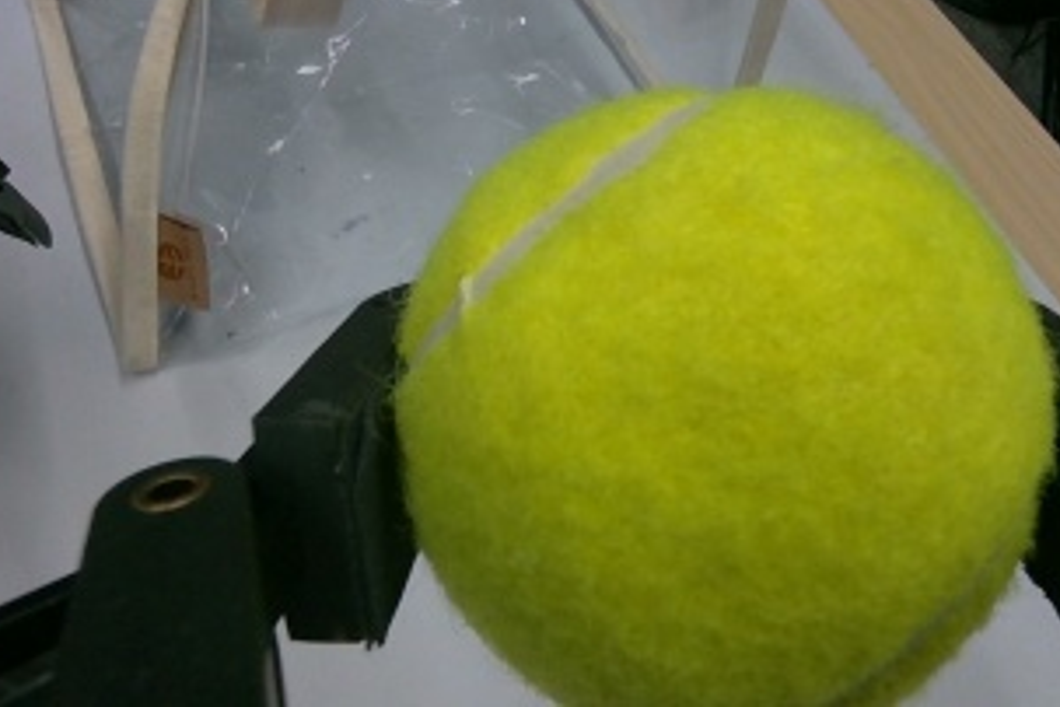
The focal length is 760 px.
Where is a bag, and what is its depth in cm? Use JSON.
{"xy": [250, 120], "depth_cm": 32.8}
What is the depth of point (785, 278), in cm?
6.1
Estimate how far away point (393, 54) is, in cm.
36.2
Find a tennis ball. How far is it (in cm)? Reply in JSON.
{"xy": [722, 400], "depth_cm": 5.9}
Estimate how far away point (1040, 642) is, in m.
0.269
